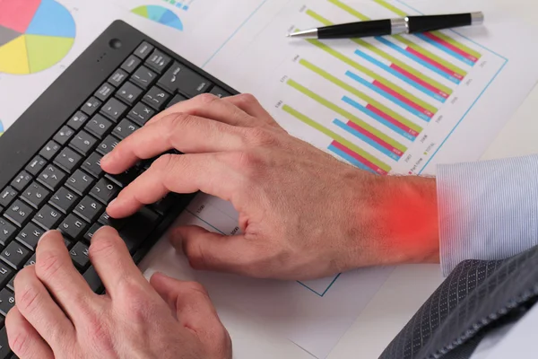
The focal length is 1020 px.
Along its longest axis, the keyboard key at (184, 81) measures 3.4 centimetres.
Along its longest axis, the black pen at (393, 26) measures 14.1 centimetres.
The black pen at (393, 26) is approximately 1.0 centimetres in width.
The black pen at (393, 26) appears at a camera distance of 73.4 centimetres.
